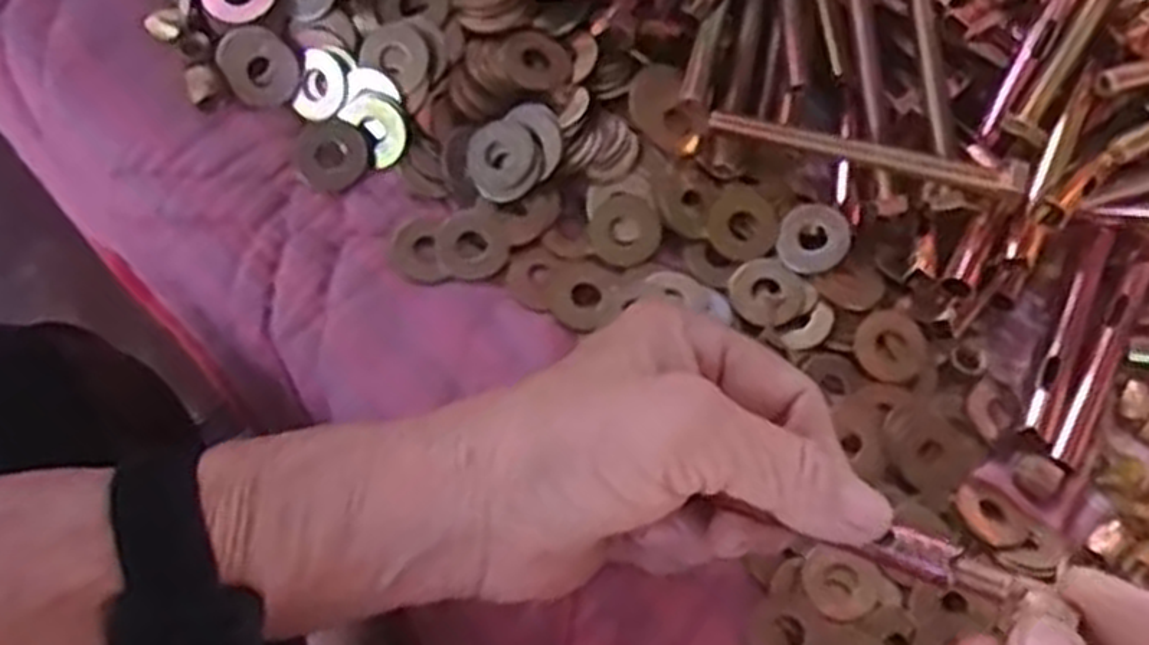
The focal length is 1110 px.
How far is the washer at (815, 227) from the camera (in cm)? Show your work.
Edge pixels: (775, 244), (851, 244)
True size ≈ 2.6 cm
Apparent size = 851 − 775 = 76 px
Distance from the camera = focal length × true size / apparent size = 1110 × 2.6 / 76 = 38.0 cm
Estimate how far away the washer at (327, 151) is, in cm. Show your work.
Edge pixels: (294, 155), (371, 155)
True size ≈ 2.7 cm
Apparent size = 371 − 294 = 77 px
Distance from the camera = focal length × true size / apparent size = 1110 × 2.7 / 77 = 38.9 cm
